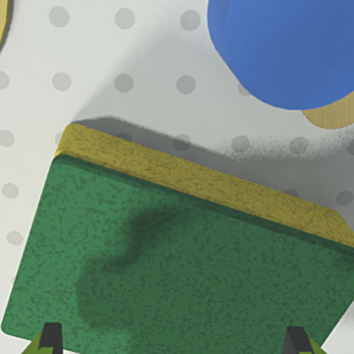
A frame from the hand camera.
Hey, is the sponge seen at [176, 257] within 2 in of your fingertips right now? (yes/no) Yes
